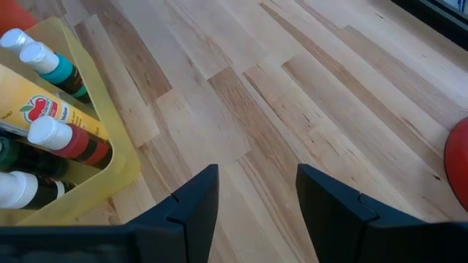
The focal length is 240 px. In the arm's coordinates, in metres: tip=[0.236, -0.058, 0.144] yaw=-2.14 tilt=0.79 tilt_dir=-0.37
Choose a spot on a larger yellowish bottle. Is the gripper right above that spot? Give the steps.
Larger yellowish bottle: pixel (28, 103)
Spot straight below the gripper: (277, 207)
Error right in the image ~ -0.209 m
Error up in the image ~ 0.080 m
Image right, in the arm's axes = (cos(yaw), sin(yaw)) = (cos(-2.14), sin(-2.14)) = (-0.539, -0.842)
Image up, in the arm's axes = (-sin(yaw), cos(yaw)) = (0.842, -0.539)
Move = error right * image right + error up * image up = -0.209 * (-0.539, -0.842) + 0.080 * (0.842, -0.539) = (0.180, 0.133) m
New position = tip + move = (0.236, -0.058) + (0.180, 0.133) = (0.416, 0.075) m
Distance to move = sqrt(0.180**2 + 0.133**2) = 0.224 m
Lined up (within 0.02 m)? 0.224 >= 0.02, so no
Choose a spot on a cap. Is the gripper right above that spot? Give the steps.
Cap: pixel (51, 134)
Spot straight below the gripper: (277, 207)
Error right in the image ~ -0.190 m
Error up in the image ~ 0.054 m
Image right, in the arm's axes = (cos(yaw), sin(yaw)) = (cos(-2.14), sin(-2.14)) = (-0.539, -0.842)
Image up, in the arm's axes = (-sin(yaw), cos(yaw)) = (0.842, -0.539)
Move = error right * image right + error up * image up = -0.190 * (-0.539, -0.842) + 0.054 * (0.842, -0.539) = (0.148, 0.131) m
New position = tip + move = (0.236, -0.058) + (0.148, 0.131) = (0.384, 0.073) m
Distance to move = sqrt(0.148**2 + 0.131**2) = 0.198 m
Lined up (within 0.02 m)? 0.198 >= 0.02, so no
